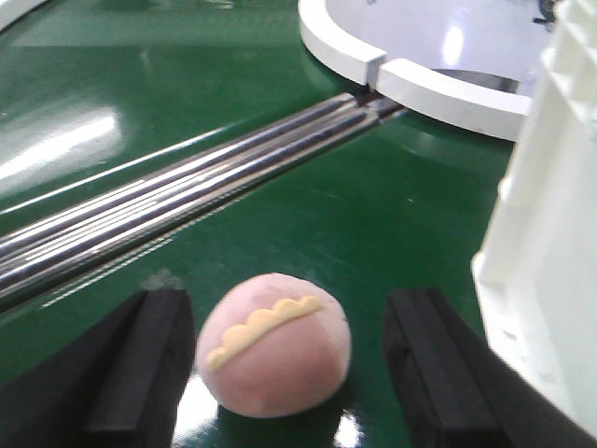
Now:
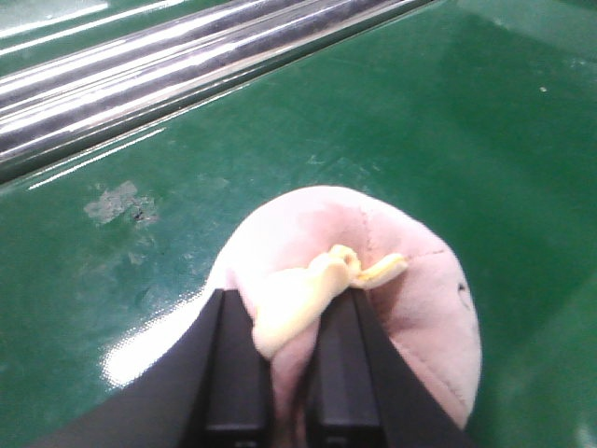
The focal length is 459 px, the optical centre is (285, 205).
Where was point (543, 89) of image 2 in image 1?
[410, 200]
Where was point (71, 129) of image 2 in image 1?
[124, 236]
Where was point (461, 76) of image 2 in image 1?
[362, 192]
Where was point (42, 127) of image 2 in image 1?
[106, 235]
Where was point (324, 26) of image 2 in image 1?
[279, 160]
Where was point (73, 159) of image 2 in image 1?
[129, 255]
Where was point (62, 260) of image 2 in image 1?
hidden
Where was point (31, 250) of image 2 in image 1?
[112, 310]
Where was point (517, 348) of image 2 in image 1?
[378, 346]
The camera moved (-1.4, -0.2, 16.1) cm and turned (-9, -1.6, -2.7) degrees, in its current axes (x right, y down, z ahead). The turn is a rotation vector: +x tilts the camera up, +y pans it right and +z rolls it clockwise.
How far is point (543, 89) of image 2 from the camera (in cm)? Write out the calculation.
In image 1: (410, 200)
Lens distortion: small
Corrected for the turn = (410, 200) rotated by (9, 1.6, 2.7) degrees = (427, 133)
Disparity in x = 427 - 543 = -116 px
Pixels from centre = 427 - 285 = 142 px
Depth = (focal length · move right - pixels from centre · move ahead) / disparity = (459 · (-1.4) - 142 · 16.1) / (-116) = (-642.6 - 2286.2) / (-116) = -2928.8 / (-116) = 25.2 cm
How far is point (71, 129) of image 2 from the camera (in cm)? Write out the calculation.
In image 1: (124, 236)
Lens distortion: small
Corrected for the turn = (124, 236) rotated by (9, 1.6, 2.7) degrees = (138, 157)
Disparity in x = 138 - 71 = 67 px
Pixels from centre = 138 - 285 = -147 px
Depth = (focal length · move right - pixels from centre · move ahead) / disparity = (459 · (-1.4) - (-147) · 16.1) / 67 = (-642.6 - (-2366.7)) / 67 = 1724.1 / 67 = 25.7 cm
